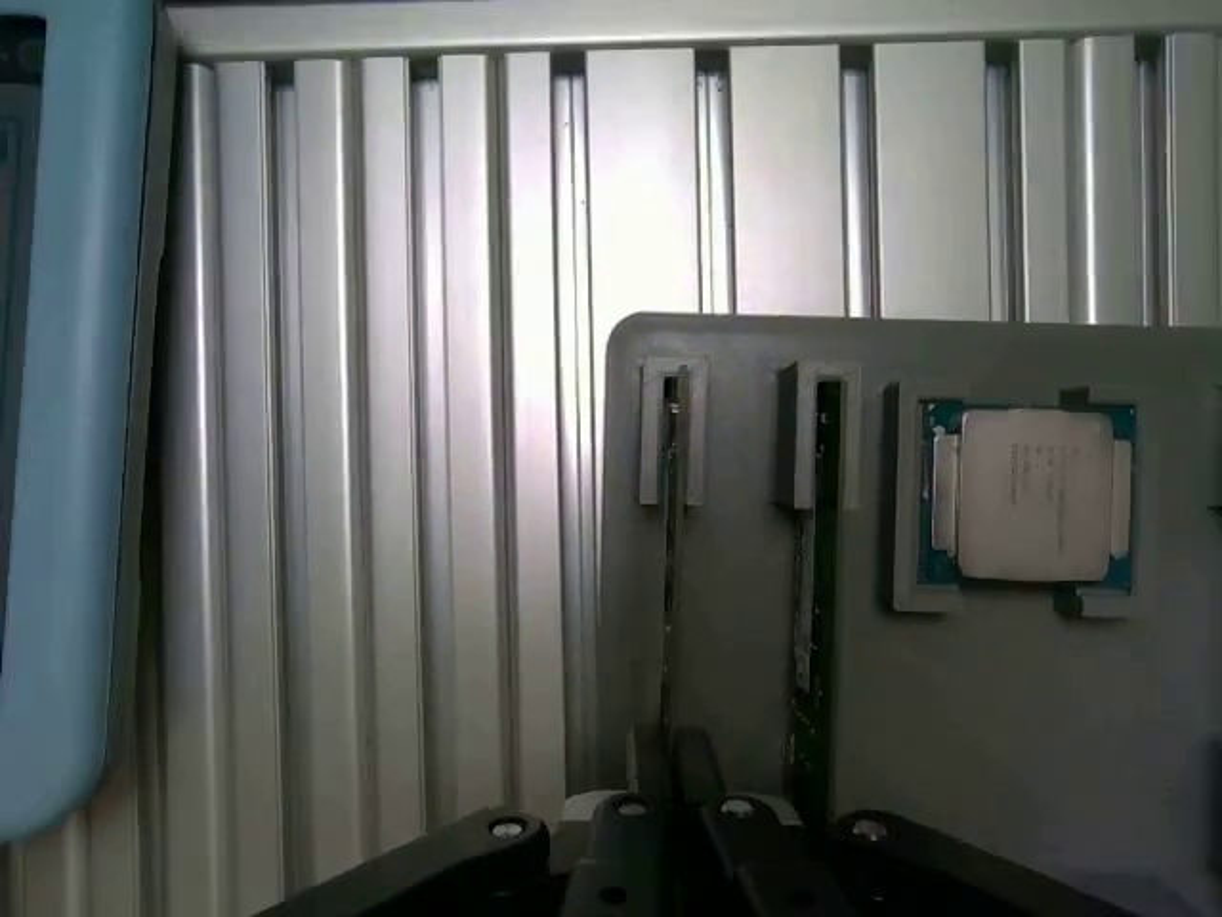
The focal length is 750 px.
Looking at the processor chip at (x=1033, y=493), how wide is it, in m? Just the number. 0.039
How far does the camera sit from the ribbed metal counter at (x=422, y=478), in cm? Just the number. 21.0
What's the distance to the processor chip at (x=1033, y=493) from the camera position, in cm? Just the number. 18.3
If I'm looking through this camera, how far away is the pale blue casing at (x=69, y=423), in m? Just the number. 0.172
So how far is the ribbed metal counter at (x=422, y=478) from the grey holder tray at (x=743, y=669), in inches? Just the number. 4.0
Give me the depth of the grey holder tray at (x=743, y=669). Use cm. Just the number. 19.8
